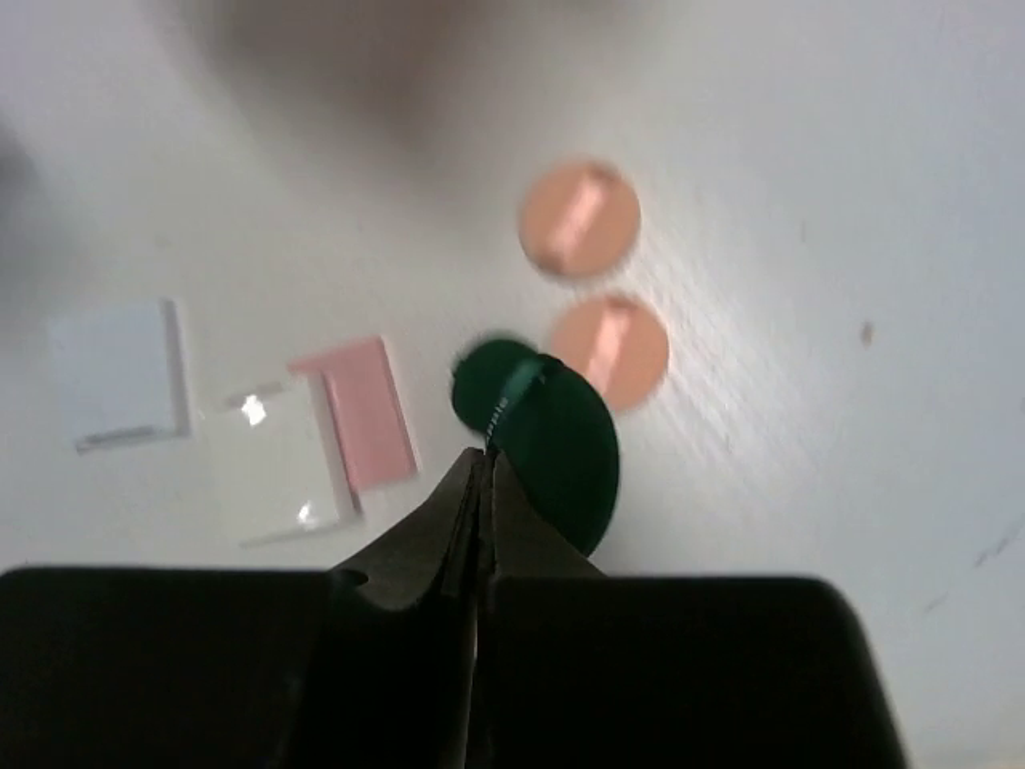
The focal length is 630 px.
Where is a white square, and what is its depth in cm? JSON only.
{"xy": [116, 356], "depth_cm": 34.6}
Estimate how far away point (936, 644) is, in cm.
28.1
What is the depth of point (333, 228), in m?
0.33
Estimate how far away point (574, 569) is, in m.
0.08
